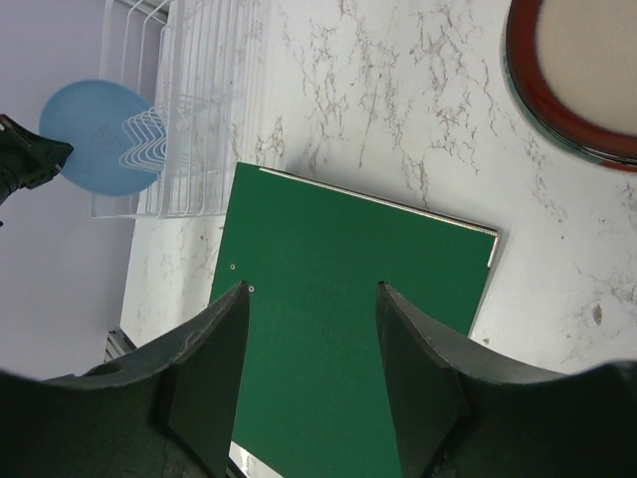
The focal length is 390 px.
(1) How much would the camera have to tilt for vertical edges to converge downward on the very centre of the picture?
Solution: 44 degrees.
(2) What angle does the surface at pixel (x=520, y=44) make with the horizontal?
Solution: 26 degrees.
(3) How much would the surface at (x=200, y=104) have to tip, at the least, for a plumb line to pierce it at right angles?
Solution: 2 degrees.
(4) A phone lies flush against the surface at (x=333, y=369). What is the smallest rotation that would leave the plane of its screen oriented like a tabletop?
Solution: 16 degrees.
